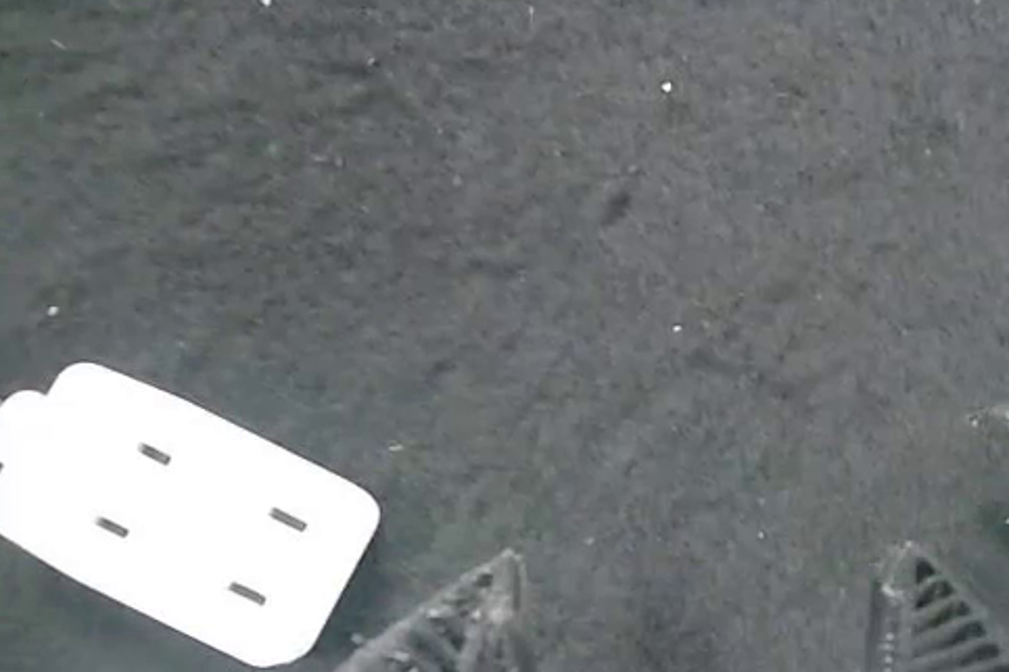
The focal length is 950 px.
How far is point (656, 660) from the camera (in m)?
0.16
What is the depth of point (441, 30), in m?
0.17
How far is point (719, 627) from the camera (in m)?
0.17
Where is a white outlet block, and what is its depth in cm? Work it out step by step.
Pixel: (180, 512)
Edge pixels: (120, 600), (214, 413)
Span in the image = √((214 - 120)² + (600 - 413)²) = 209 px
Real span ≈ 3.0 cm
Depth = focal length · real span / span in the image = 950 · 3.0 / 209 = 13.6 cm
